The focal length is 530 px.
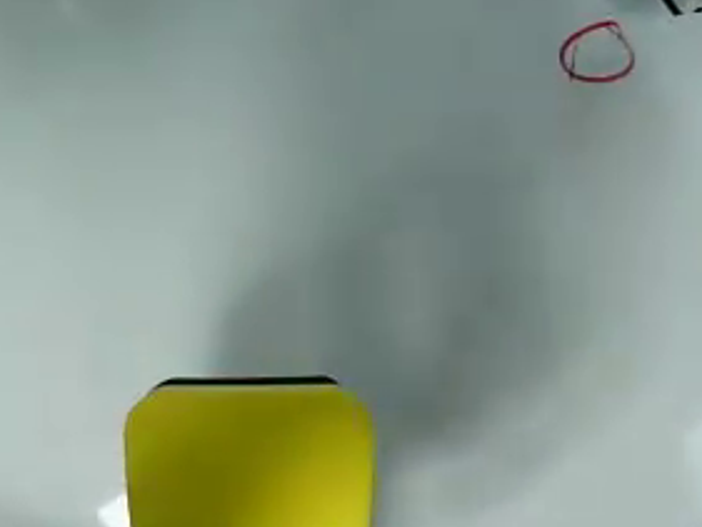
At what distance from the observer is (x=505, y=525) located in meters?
0.161

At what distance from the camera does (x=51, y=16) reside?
6.52 inches

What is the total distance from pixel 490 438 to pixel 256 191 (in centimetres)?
11.1

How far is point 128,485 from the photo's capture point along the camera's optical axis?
0.081 metres

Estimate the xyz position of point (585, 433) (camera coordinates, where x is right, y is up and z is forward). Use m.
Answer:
(0.086, -0.056, 0.168)

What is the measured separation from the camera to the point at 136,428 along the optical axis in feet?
0.271

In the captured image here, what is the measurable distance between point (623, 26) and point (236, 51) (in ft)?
0.528

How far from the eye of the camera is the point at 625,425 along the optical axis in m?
0.170

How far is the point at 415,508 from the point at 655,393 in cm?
10.1

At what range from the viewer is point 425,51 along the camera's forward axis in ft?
0.579

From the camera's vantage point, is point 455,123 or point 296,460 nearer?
point 296,460

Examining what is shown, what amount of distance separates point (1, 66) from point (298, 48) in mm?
115

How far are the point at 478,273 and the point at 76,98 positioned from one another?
0.494 ft

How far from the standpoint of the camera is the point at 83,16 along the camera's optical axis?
167 millimetres

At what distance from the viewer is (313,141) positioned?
0.168 meters

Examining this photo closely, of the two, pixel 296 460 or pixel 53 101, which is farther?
pixel 53 101

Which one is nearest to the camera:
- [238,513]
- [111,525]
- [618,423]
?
[238,513]

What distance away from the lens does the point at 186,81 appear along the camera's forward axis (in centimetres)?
16.7

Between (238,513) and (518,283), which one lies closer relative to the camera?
(238,513)

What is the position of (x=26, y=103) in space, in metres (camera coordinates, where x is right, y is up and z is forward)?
(-0.115, 0.063, 0.161)

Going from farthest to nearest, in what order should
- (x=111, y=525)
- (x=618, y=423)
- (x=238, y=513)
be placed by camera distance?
(x=618, y=423) → (x=111, y=525) → (x=238, y=513)

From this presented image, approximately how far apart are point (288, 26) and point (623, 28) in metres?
0.141

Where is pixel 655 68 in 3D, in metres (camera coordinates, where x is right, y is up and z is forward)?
(0.133, 0.085, 0.188)
